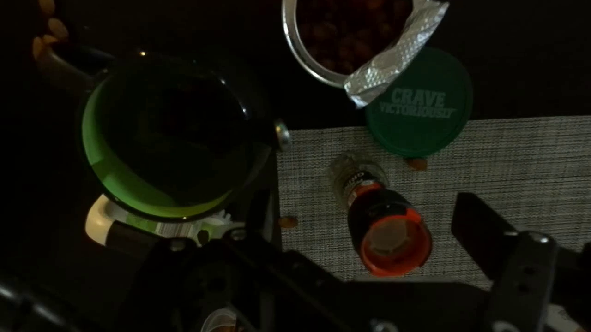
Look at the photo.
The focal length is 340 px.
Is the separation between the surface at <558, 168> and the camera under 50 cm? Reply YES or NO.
YES.

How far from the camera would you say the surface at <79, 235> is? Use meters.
~0.300 m.

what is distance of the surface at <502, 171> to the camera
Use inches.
~11.6 in.

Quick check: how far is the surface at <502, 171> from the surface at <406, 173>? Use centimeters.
~8.5 cm.

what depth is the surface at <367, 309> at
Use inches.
~2.9 in.

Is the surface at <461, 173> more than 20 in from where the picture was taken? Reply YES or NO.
NO.

